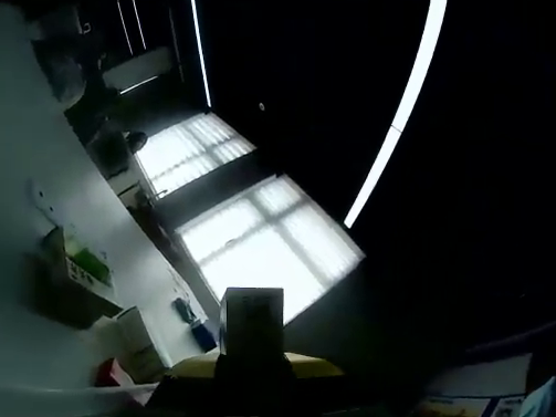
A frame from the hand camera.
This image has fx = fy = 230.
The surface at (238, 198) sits 335 cm from the camera.
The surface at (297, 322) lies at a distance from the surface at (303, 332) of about 13 cm.
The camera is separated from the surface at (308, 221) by 317 cm.
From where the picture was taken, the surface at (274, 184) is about 358 cm away.
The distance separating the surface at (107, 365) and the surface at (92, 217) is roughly 44 cm.
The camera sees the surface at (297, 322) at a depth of 230 cm.
